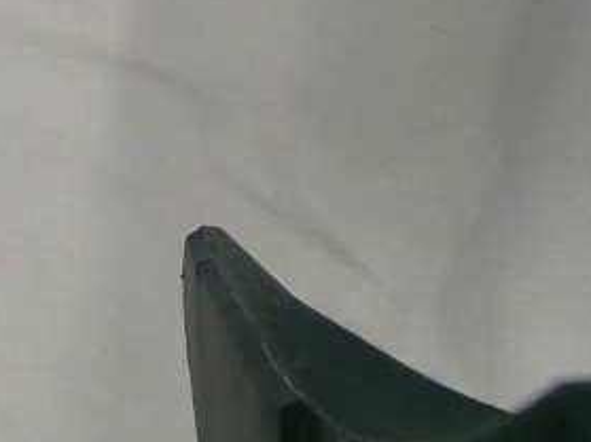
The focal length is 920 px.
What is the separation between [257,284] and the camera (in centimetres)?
11.5

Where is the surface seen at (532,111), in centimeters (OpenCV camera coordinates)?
(5.5, -2.7, 23.4)

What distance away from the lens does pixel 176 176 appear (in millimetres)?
265

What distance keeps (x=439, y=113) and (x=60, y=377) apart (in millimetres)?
147

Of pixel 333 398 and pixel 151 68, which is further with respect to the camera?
pixel 151 68

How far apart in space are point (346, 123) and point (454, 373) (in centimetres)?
7.1

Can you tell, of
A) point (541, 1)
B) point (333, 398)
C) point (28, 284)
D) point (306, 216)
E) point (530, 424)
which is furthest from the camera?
point (28, 284)

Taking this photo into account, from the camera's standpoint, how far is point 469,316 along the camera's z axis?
0.252 m

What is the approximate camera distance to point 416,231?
0.250 metres

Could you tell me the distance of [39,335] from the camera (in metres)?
0.293

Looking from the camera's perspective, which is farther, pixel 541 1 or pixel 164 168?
pixel 164 168

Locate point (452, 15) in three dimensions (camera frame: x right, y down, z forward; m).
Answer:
(0.037, -0.051, 0.234)

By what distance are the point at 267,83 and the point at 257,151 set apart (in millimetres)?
19

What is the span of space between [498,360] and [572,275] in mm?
29

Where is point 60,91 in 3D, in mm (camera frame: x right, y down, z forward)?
(-71, -39, 270)

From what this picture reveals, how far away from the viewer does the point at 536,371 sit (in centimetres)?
25.0

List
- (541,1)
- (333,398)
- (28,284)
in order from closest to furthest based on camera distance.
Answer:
1. (333,398)
2. (541,1)
3. (28,284)

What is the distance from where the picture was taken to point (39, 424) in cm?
30.2

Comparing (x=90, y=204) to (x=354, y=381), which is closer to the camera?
(x=354, y=381)

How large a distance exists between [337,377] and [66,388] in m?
0.225

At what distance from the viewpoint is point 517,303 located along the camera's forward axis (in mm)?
247

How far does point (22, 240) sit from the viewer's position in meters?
0.286

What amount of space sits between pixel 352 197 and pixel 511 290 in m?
0.045
